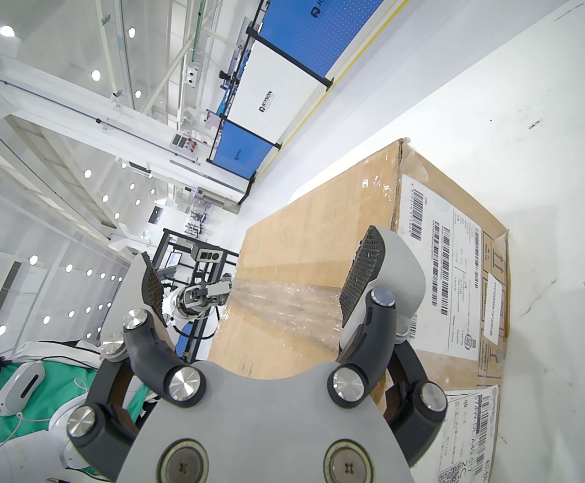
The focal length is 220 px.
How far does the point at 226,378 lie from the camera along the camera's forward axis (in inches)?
2.48

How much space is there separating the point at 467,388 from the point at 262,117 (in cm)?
398.7

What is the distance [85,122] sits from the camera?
11.111ft

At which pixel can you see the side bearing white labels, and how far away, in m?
(439, 255), 0.139 m

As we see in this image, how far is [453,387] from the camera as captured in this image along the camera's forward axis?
0.13 metres

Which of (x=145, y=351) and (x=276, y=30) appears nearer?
(x=145, y=351)

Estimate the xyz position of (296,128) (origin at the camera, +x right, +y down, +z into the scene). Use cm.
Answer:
(21.0, -174.1, 345.5)

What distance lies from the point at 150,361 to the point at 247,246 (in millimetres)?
321

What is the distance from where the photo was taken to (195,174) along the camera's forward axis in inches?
167.04

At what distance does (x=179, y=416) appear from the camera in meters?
0.06

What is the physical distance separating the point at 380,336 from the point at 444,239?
0.381ft

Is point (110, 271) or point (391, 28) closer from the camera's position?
point (391, 28)

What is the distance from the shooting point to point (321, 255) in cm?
17.9

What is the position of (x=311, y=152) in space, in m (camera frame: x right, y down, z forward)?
(0.328, -0.993, 2.534)

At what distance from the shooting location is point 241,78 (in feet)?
9.81

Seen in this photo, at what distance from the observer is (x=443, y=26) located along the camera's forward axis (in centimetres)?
122.3

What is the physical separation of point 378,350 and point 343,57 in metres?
3.34

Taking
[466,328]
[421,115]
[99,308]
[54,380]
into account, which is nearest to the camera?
[466,328]
